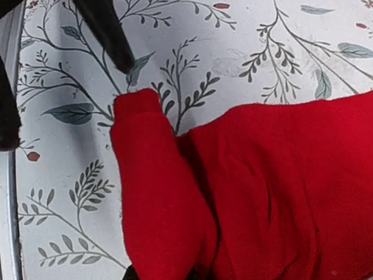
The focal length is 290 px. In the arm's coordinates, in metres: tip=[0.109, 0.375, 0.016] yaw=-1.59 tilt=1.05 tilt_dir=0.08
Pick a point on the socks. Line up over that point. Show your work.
Socks: at (309, 182)
Spot straight below the gripper: (161, 275)
Error right in the picture ≈ 0.059 m
Error up in the picture ≈ 0.029 m
Picture right, in the arm's axes = (cos(yaw), sin(yaw)) = (cos(-1.59), sin(-1.59)) = (-0.019, -1.000)
Picture up, in the arm's axes = (-sin(yaw), cos(yaw)) = (1.000, -0.019)
Move = error right × picture right + error up × picture up = 0.059 × (-0.019, -1.000) + 0.029 × (1.000, -0.019) = (0.028, -0.060) m
New position = tip + move = (0.109, 0.375) + (0.028, -0.060) = (0.137, 0.315) m
Distance to move = √(0.028² + (-0.060)²) = 0.066 m
Lined up to begin with (within 0.02 m)? 0.066 ≥ 0.02, so no
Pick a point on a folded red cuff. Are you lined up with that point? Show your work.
Folded red cuff: at (161, 198)
Spot straight below the gripper: (161, 275)
Error right in the picture ≈ 0.005 m
Error up in the picture ≈ 0.020 m
Picture right, in the arm's axes = (cos(yaw), sin(yaw)) = (cos(-1.59), sin(-1.59)) = (-0.019, -1.000)
Picture up, in the arm's axes = (-sin(yaw), cos(yaw)) = (1.000, -0.019)
Move = error right × picture right + error up × picture up = 0.005 × (-0.019, -1.000) + 0.020 × (1.000, -0.019) = (0.020, -0.005) m
New position = tip + move = (0.109, 0.375) + (0.020, -0.005) = (0.129, 0.370) m
Distance to move = √(0.020² + (-0.005)²) = 0.021 m
Lined up (within 0.02 m)? 0.021 ≥ 0.02, so no
